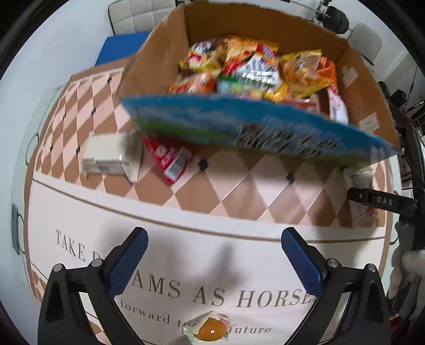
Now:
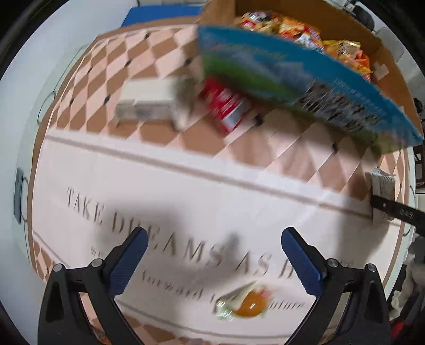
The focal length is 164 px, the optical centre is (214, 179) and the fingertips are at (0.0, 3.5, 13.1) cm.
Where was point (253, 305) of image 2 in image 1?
[212, 331]
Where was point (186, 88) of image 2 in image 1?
[135, 142]
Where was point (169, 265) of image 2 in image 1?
[139, 295]
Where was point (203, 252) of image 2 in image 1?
[163, 286]
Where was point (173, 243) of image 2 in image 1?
[139, 278]
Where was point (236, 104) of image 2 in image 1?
[174, 157]
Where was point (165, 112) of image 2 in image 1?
[118, 167]
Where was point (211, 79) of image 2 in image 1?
[148, 137]
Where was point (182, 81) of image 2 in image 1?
[131, 136]
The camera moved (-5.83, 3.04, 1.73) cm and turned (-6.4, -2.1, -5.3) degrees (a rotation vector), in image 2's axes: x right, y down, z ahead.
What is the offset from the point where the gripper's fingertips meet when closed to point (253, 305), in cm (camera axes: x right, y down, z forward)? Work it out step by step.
Same point in image 1: (212, 331)
Lens distortion: too large to triangulate
Estimated depth ≈ 14.8 cm
Right of the camera ≈ 4.7 cm
Down from the camera ≈ 15.0 cm
Offset = (right, down, depth) - fingertips = (4.7, 15.0, 14.8) - (0.0, 3.5, 13.1) = (4.7, 11.5, 1.7) cm
Would closing now pinch that exact spot? no
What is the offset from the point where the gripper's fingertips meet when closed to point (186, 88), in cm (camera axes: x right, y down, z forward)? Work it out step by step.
Same point in image 1: (135, 142)
Lens distortion: too large to triangulate
Estimated depth ≈ 18.3 cm
Right of the camera ≈ -3.6 cm
Down from the camera ≈ -11.5 cm
Offset = (right, down, depth) - fingertips = (-3.6, -11.5, 18.3) - (0.0, 3.5, 13.1) = (-3.6, -15.0, 5.2) cm
Would closing now pinch that exact spot? no
